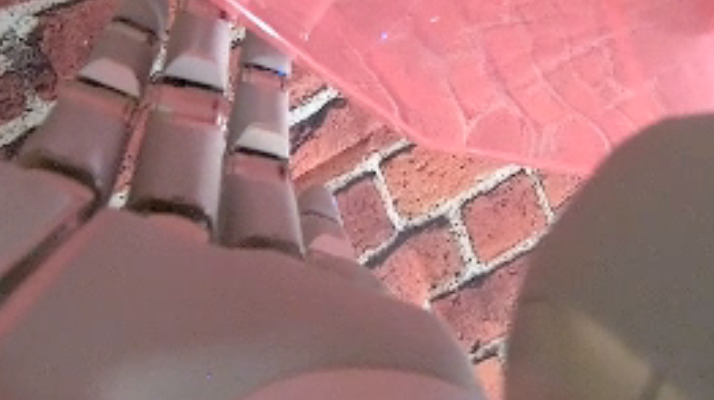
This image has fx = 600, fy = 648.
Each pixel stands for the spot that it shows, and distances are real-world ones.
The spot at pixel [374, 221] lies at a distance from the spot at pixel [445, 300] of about 0.101 m.
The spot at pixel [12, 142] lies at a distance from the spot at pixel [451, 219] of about 0.359 m.
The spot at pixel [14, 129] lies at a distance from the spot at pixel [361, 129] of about 0.264 m.
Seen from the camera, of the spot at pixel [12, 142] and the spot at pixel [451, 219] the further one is the spot at pixel [451, 219].
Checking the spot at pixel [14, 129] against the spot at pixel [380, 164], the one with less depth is the spot at pixel [14, 129].
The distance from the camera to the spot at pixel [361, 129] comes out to 0.524 m.
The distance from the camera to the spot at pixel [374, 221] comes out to 0.531 m.
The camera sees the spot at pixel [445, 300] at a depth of 0.570 m.
